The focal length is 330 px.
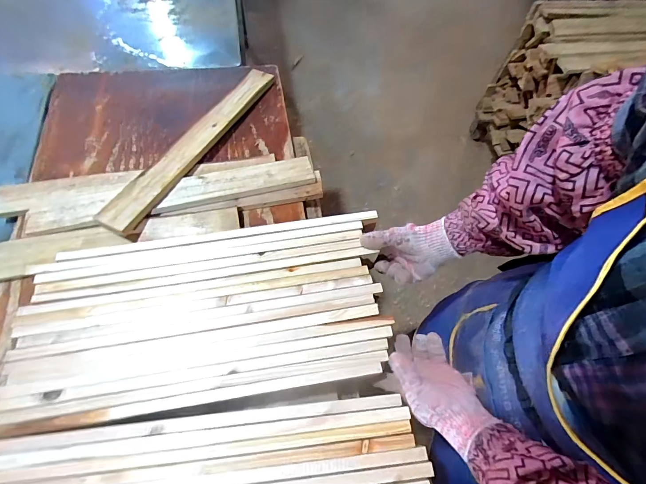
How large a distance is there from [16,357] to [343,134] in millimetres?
1736

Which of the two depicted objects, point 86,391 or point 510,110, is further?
point 510,110

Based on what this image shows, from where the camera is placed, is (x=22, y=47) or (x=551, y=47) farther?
(x=551, y=47)

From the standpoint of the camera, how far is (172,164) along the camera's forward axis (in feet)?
2.035

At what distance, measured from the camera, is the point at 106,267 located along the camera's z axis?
1.628ft

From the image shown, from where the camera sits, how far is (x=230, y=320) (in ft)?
1.554

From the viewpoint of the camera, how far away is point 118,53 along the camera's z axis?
80.6cm

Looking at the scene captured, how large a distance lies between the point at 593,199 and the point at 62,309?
65.2 cm

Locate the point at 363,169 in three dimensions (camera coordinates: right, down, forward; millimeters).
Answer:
(218, -391, 1804)

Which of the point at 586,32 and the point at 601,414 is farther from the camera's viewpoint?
the point at 586,32

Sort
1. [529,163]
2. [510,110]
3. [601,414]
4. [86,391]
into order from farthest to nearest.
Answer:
1. [510,110]
2. [86,391]
3. [529,163]
4. [601,414]

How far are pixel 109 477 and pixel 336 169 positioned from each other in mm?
1562

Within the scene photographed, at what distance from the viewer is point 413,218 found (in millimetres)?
1517

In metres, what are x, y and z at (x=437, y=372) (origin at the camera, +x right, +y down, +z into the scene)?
(0.160, 0.183, 0.468)

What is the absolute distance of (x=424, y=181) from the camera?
154.9cm

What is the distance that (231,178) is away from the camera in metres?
0.625

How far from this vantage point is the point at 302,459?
406 millimetres

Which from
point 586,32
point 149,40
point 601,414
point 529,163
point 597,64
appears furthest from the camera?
point 586,32

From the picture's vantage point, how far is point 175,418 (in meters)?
0.419

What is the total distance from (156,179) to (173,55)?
1.459ft

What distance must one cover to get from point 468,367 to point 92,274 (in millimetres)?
570

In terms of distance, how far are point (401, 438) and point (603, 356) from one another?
0.296 m

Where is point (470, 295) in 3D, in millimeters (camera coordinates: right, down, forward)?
(256, 93, 582)
